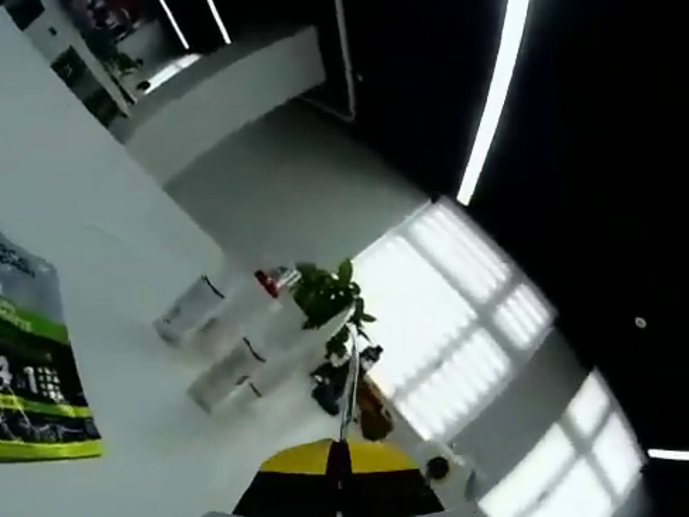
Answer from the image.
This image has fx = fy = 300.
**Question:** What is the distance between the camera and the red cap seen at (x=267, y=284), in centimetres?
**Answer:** 37.7 centimetres

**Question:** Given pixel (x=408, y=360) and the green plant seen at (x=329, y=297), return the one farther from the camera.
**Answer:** pixel (x=408, y=360)

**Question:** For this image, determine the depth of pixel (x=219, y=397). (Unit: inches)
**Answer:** 10.2 inches

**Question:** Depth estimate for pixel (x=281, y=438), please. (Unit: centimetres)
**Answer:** 35.7 centimetres

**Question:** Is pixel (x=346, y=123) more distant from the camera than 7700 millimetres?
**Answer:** no

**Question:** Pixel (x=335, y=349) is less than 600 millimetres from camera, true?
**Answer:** no

